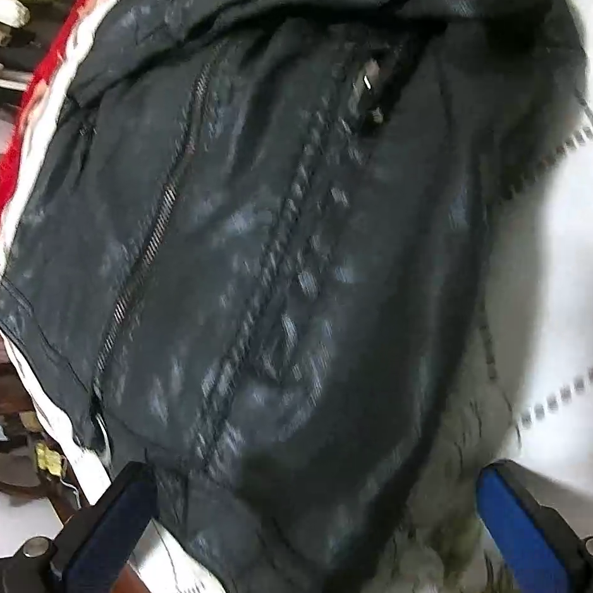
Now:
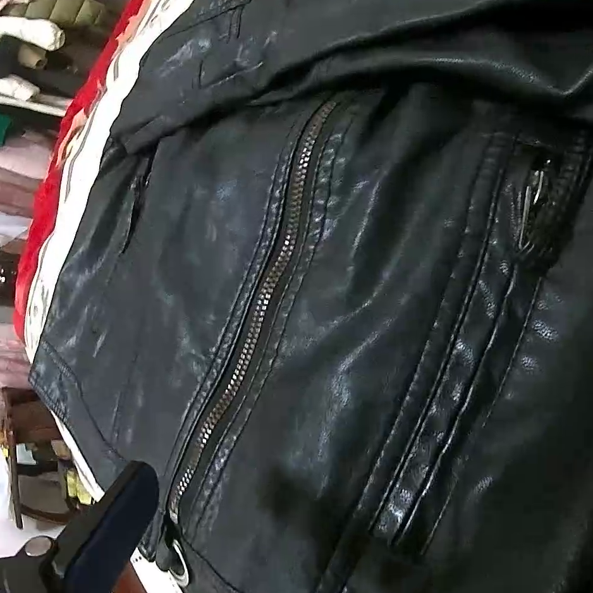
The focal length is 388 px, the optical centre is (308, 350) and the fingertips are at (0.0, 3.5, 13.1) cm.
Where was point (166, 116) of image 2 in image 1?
[111, 70]
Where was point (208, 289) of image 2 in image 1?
[132, 195]
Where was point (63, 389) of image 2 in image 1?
[19, 317]
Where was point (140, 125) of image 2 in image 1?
[91, 80]
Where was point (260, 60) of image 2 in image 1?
[181, 18]
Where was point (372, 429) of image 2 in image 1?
[244, 280]
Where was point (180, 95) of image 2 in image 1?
[122, 52]
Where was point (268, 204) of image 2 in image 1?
[177, 122]
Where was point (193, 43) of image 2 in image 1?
[136, 9]
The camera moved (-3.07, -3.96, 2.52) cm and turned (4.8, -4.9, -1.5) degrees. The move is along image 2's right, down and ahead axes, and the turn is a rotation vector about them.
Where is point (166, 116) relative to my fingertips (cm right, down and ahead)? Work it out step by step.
Same point in image 1: (111, 70)
Lens distortion: too large to triangulate
Depth ≈ 20.3 cm
Right of the camera ≈ -9.1 cm
Down from the camera ≈ -14.9 cm
Offset = (right, down, depth) − fingertips = (-9.1, -14.9, 20.3) − (0.0, 3.5, 13.1) = (-9.1, -18.4, 7.2) cm
Between the fingers? no
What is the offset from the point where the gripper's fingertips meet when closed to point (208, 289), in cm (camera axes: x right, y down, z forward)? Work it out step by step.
Same point in image 1: (132, 195)
Lens distortion: too large to triangulate
Depth ≈ 16.2 cm
Right of the camera = (x − centre x) × depth / focal length = (208 − 308) × 16.2 / 388 = -4.2 cm
Down from the camera = (y − centre y) × depth / focal length = (289 − 350) × 16.2 / 388 = -2.5 cm
Offset = (right, down, depth) − fingertips = (-4.2, -2.5, 16.2) − (0.0, 3.5, 13.1) = (-4.2, -6.0, 3.1) cm
Between the fingers? no
